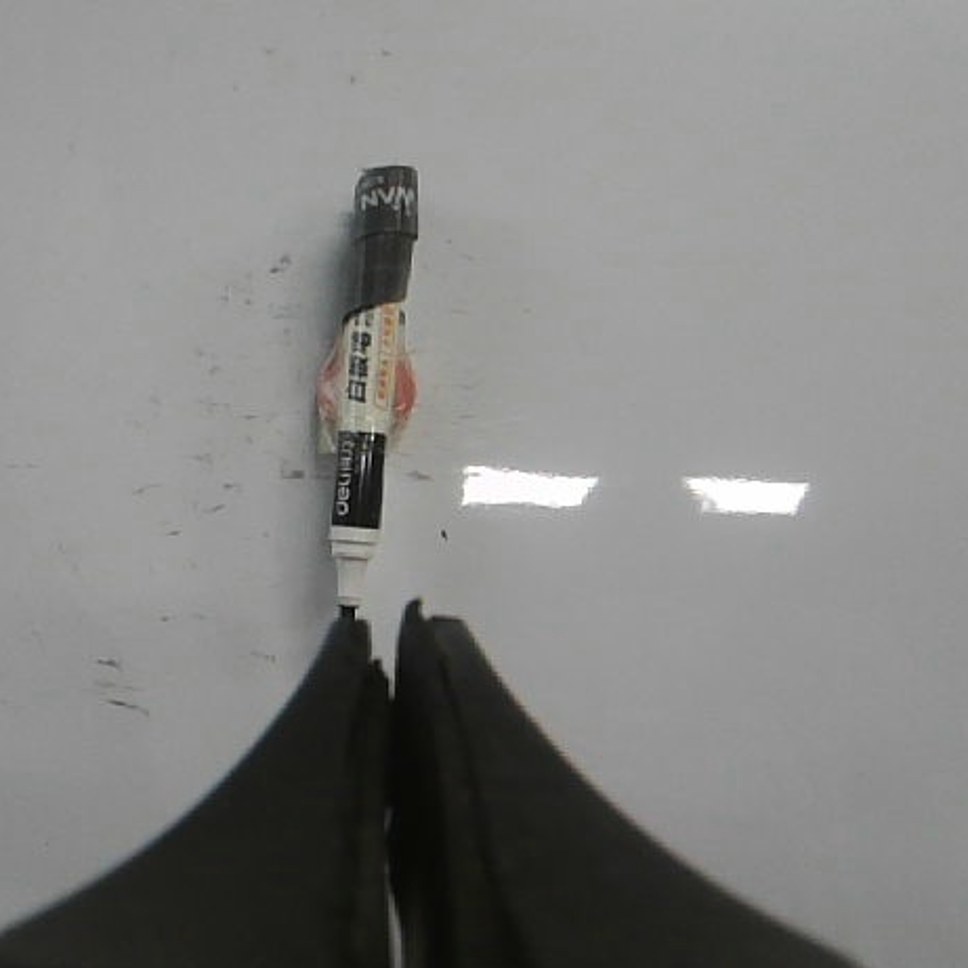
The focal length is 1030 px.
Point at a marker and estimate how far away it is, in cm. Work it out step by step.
Pixel: (370, 376)
Endpoints: (366, 568), (377, 169)
Size in the image = sqrt((377 - 366)**2 + (568 - 169)**2) = 399 px
True size ~ 12.2 cm
Distance = focal length * true size / size in the image = 1030 * 12.2 / 399 = 31.5 cm
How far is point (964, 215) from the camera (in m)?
0.346
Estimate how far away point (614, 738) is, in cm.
33.1
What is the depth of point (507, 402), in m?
0.334
